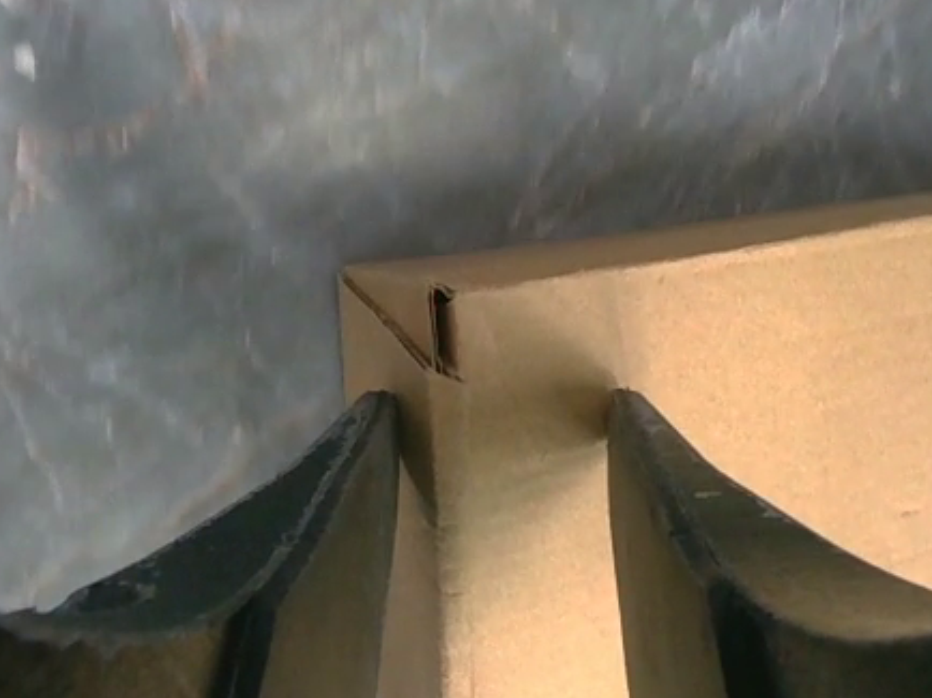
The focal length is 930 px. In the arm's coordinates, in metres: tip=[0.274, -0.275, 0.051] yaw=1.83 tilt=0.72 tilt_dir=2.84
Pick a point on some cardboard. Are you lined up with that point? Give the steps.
Cardboard: pixel (855, 342)
Where the gripper would land, going straight down: (500, 408)
Gap right in the picture: about 0.068 m
Gap up in the picture: about 0.003 m
Picture right, in the arm's axes = (cos(yaw), sin(yaw)) = (cos(1.83), sin(1.83)) = (-0.256, 0.967)
Picture up, in the arm's axes = (-sin(yaw), cos(yaw)) = (-0.967, -0.256)
Move = gap right * picture right + gap up * picture up = 0.068 * (-0.256, 0.967) + 0.003 * (-0.967, -0.256) = (-0.020, 0.065) m
New position = tip + move = (0.274, -0.275) + (-0.020, 0.065) = (0.254, -0.210) m
Distance to move = sqrt((-0.020)^2 + 0.065^2) = 0.068 m
Lined up (within 0.02 m)? 0.068 >= 0.02, so no
